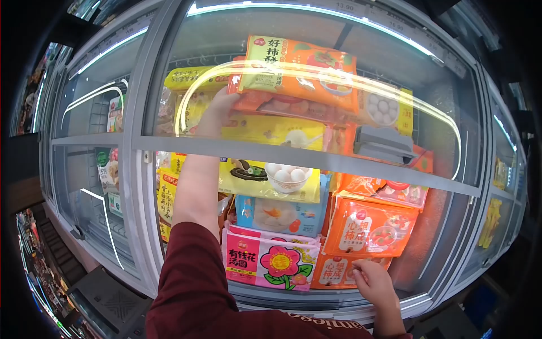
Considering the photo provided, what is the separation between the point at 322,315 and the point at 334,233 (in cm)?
20.8

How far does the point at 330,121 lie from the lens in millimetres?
397

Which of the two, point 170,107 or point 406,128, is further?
point 170,107

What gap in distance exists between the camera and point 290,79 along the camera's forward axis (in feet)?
1.074

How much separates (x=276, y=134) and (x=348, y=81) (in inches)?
8.50

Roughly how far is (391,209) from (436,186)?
20.9 cm

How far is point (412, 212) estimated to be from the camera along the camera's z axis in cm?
35.4

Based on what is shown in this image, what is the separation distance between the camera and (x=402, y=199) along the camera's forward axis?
13.10 inches

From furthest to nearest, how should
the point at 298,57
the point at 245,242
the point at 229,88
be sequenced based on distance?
the point at 245,242
the point at 229,88
the point at 298,57

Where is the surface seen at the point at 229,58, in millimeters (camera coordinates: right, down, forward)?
(-115, -308, 367)

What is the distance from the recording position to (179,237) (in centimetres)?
19.7

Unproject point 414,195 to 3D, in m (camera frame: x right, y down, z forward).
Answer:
(0.359, 0.047, 0.337)

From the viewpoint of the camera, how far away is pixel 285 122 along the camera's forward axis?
0.401 metres

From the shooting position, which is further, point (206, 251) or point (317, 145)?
point (317, 145)

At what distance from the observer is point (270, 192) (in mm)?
411

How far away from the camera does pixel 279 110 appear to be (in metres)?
0.377

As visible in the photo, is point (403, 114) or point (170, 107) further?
point (170, 107)

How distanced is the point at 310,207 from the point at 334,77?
0.324 m

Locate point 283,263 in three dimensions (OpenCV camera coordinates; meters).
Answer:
(0.026, 0.234, 0.433)

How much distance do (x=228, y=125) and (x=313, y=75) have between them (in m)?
0.238

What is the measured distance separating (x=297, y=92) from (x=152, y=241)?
1.348ft

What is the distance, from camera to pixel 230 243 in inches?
17.46

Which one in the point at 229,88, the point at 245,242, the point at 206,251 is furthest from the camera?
the point at 245,242
